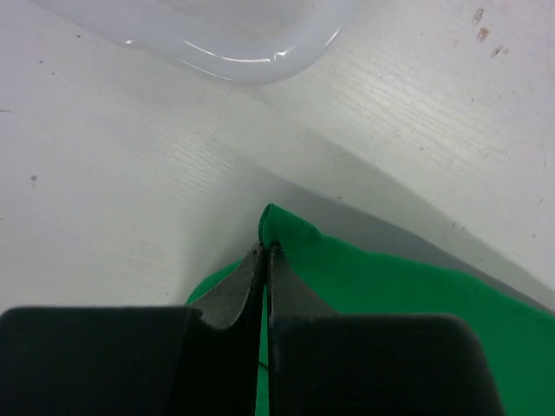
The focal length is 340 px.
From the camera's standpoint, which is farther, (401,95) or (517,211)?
(517,211)

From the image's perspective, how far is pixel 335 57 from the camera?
0.208 metres

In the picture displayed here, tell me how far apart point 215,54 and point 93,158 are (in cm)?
11.3

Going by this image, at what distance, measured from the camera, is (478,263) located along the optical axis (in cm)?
25.3

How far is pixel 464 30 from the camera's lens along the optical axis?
200 mm

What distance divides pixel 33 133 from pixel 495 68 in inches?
12.08

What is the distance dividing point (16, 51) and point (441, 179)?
0.291 meters

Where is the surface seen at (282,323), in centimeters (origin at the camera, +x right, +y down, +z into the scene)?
(0.0, 1.1, 3.4)

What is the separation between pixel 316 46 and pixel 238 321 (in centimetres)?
18.6

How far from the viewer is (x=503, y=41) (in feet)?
0.660

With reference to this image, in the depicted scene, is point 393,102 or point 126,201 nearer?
point 393,102

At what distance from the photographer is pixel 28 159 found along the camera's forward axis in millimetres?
237

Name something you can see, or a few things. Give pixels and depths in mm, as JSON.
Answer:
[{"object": "green cloth", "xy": [390, 286], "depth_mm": 252}]

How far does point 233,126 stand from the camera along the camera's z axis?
225 millimetres

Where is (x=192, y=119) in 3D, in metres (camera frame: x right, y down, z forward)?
(-0.061, -0.061, 0.224)

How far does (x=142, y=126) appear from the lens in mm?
227

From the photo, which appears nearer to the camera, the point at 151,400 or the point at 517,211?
the point at 151,400

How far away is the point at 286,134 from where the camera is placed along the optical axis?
0.226m
